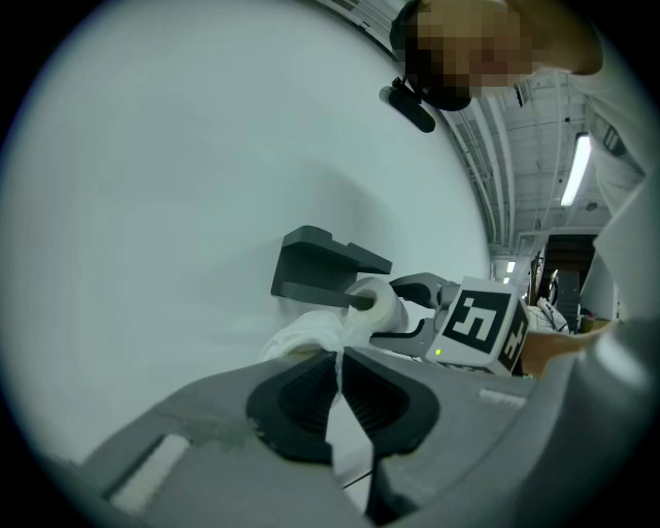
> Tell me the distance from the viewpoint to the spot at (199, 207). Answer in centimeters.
Around 17.2 cm.
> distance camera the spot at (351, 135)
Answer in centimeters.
Around 32.2 cm.
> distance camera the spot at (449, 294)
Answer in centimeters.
Around 14.9 cm.
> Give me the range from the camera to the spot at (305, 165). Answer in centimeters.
Around 26.0 cm.
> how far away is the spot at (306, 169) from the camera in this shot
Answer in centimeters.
Around 26.2 cm.
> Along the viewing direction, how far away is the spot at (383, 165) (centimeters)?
Around 38.7 cm.
